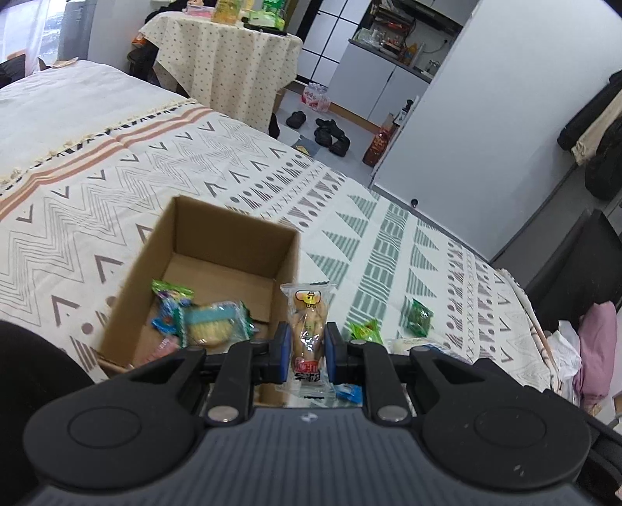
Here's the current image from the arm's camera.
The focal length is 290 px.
further back: the patterned bedspread near 389,241 or the blue-and-yellow packet near 216,323 ... patterned bedspread
the spot at pixel 416,116 depth (from camera) (cm) ... 132
the dotted cloth near 222,58 camera range (cm) ... 68
the open cardboard box near 229,234 z-depth (cm) ... 32
the bright green packet near 366,331 observed depth (cm) ... 35
nearest to cam (the darker green packet near 419,317|the green-and-blue wrapper near 171,302) ... green-and-blue wrapper
farther of the spot at pixel 157,319 and the spot at pixel 308,236 ... spot at pixel 308,236
